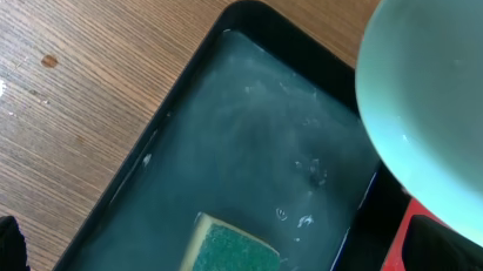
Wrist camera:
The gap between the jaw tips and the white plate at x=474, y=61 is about 128 millimeters.
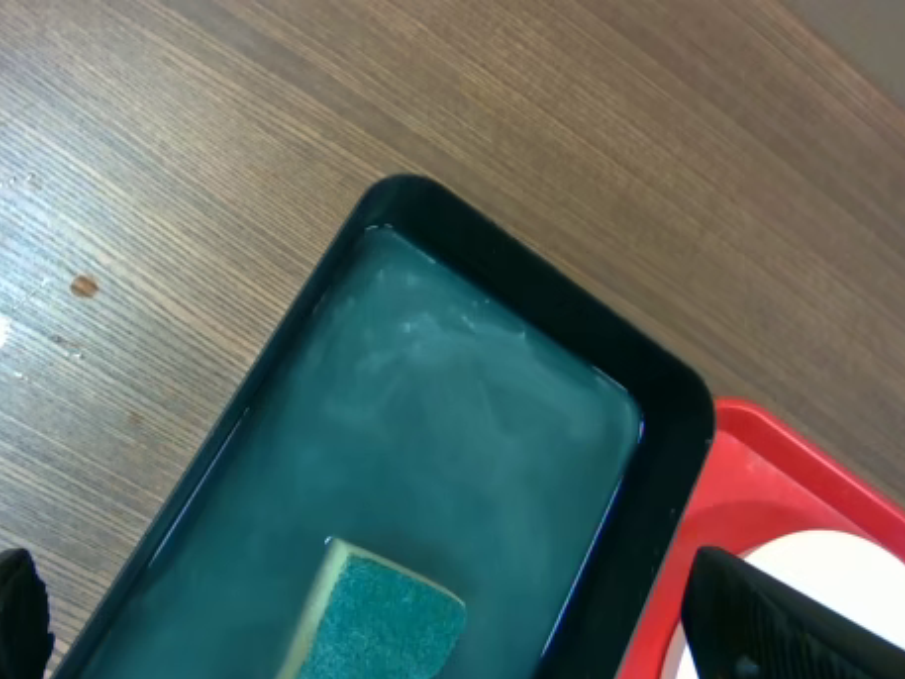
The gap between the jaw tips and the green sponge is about 159 millimeters.
